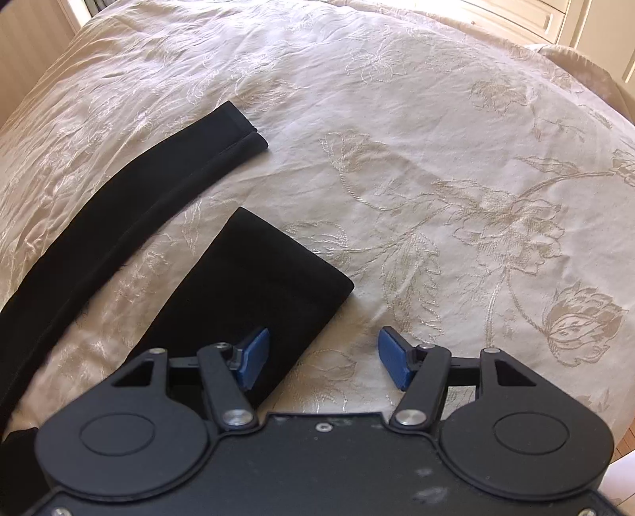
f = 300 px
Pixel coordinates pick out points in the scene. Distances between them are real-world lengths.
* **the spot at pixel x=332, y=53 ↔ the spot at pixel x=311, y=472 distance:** 369 mm.
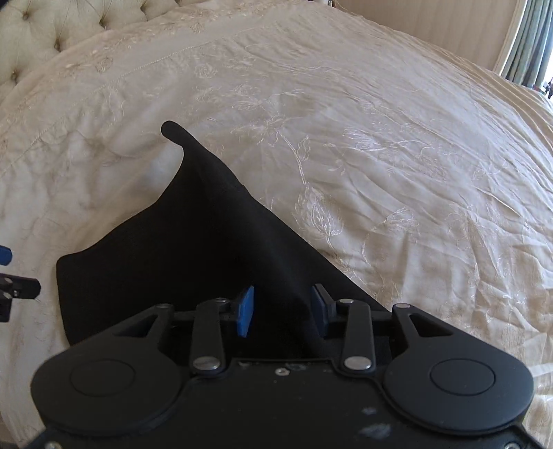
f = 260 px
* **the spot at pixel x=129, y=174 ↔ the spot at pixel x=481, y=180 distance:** 499 mm.
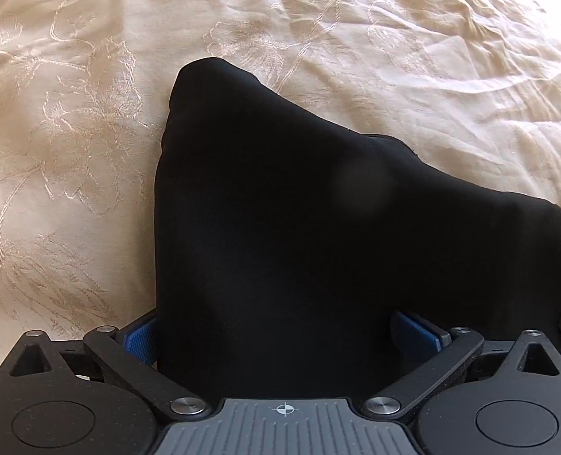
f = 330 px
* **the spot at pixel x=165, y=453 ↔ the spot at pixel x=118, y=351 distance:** 41 mm.
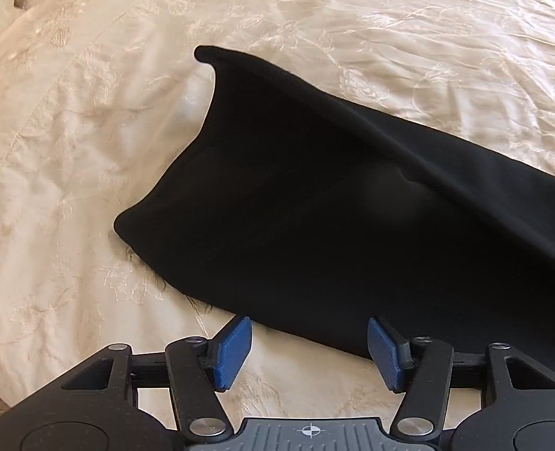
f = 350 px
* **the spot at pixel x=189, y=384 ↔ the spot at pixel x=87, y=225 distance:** 308 mm.
